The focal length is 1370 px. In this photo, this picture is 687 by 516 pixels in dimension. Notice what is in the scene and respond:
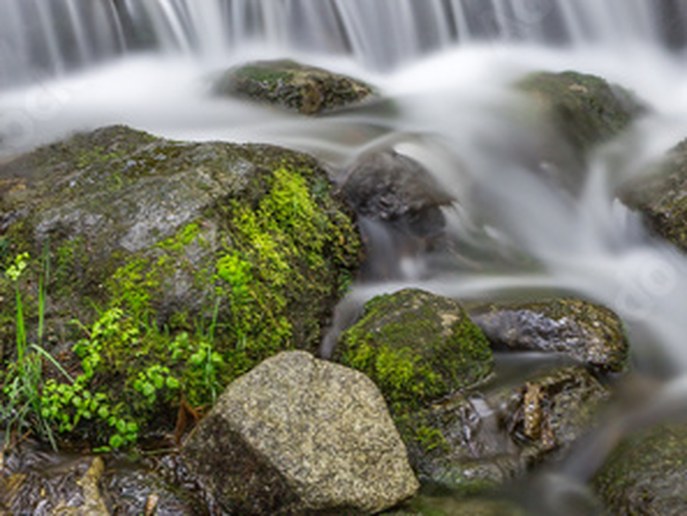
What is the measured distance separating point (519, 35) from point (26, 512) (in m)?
4.20

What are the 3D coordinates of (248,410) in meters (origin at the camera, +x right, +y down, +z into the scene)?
(-0.30, 0.48, 4.47)

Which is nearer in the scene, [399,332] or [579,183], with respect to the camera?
[399,332]

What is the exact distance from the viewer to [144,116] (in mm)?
6714

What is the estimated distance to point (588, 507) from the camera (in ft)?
15.0

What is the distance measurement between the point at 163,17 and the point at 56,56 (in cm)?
59

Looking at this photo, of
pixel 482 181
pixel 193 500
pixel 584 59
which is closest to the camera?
pixel 193 500

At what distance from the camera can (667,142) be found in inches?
257

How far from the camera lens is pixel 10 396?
15.6 ft

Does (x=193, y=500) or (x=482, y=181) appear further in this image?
(x=482, y=181)

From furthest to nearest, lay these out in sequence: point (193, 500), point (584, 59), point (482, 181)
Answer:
point (584, 59) → point (482, 181) → point (193, 500)

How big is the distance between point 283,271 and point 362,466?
3.00 feet

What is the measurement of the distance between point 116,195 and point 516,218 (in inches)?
70.7

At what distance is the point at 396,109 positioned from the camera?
22.3ft

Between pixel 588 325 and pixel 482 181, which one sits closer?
pixel 588 325

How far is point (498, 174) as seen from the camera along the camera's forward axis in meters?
6.22

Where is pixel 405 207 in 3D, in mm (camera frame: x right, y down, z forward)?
(268, -217, 5759)

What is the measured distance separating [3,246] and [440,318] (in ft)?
5.34

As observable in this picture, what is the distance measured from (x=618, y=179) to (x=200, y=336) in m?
2.35

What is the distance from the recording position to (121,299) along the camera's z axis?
4897 millimetres

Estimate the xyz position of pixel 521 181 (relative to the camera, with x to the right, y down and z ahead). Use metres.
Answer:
(0.82, -0.35, 6.21)

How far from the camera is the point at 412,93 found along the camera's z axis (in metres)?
7.02

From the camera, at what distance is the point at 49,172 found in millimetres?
5637
